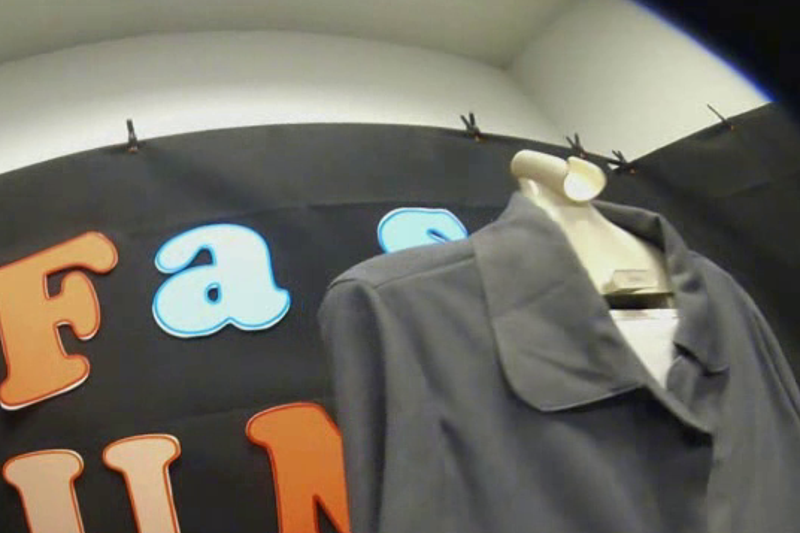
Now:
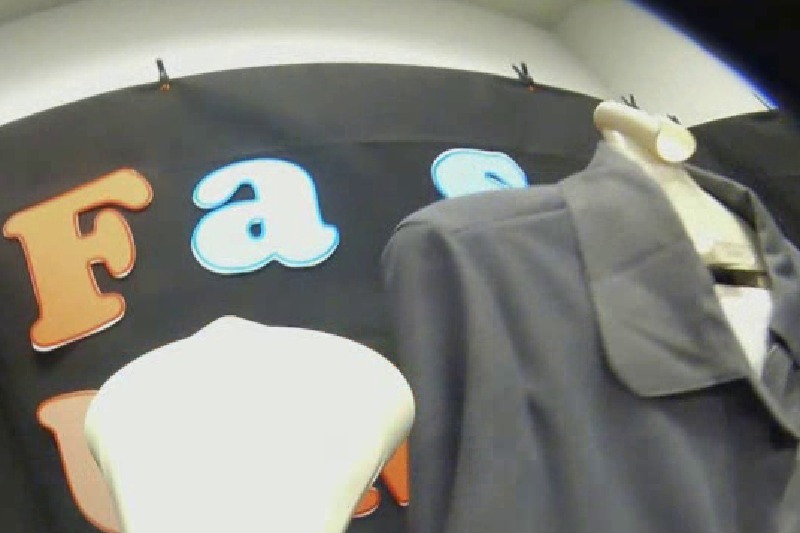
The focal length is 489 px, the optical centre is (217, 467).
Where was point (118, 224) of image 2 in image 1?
[84, 287]
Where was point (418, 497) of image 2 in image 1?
[354, 514]
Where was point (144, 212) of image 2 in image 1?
[109, 276]
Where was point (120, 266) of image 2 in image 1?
[85, 329]
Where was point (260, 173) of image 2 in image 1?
[218, 238]
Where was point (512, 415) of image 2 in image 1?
[427, 437]
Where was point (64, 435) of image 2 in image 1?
[29, 492]
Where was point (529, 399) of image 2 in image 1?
[441, 422]
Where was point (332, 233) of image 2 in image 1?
[283, 297]
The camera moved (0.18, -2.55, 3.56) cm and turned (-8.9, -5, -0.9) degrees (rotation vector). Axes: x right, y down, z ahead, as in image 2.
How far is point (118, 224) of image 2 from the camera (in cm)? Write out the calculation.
Match in image 1: (84, 287)
Lens distortion: too large to triangulate
Estimated depth ≈ 75.0 cm
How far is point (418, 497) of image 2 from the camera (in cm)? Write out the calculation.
Match in image 1: (354, 514)
Lens distortion: too large to triangulate
Estimated depth ≈ 21.2 cm
